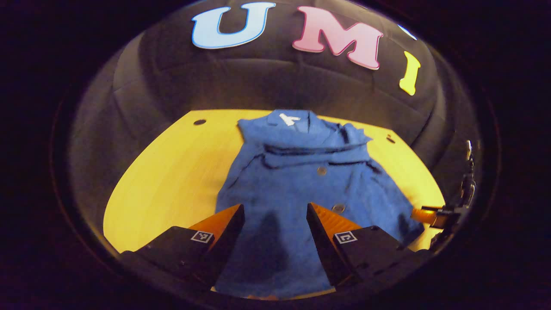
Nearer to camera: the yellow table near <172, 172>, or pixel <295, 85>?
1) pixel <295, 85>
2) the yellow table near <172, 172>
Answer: 2)
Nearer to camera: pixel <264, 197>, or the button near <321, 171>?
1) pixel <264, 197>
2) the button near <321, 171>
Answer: 1)
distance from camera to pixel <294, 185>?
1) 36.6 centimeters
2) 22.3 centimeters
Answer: 2)
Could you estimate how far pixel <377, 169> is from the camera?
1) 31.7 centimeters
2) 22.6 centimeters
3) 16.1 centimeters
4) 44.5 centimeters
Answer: 2)
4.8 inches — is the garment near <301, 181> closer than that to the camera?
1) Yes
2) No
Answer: 2)
